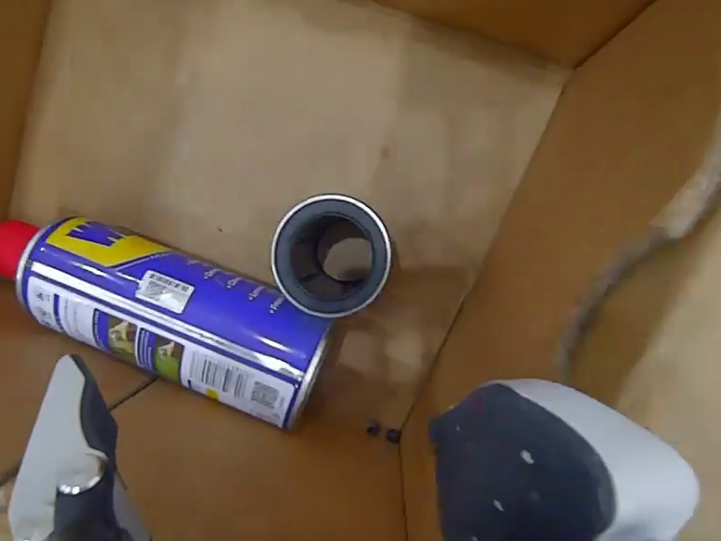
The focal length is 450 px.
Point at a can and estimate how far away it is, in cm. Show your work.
Location: (195, 323)
Edge pixels: (130, 362), (177, 251)
Size in pixels = √((177 - 130)² + (362 - 251)²) = 121 px
Actual size ≈ 6.1 cm
Distance from the camera = focal length × actual size / size in pixels = 450 × 6.1 / 121 = 22.7 cm
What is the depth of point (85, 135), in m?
0.264
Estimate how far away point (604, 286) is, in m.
0.115
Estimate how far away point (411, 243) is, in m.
0.242
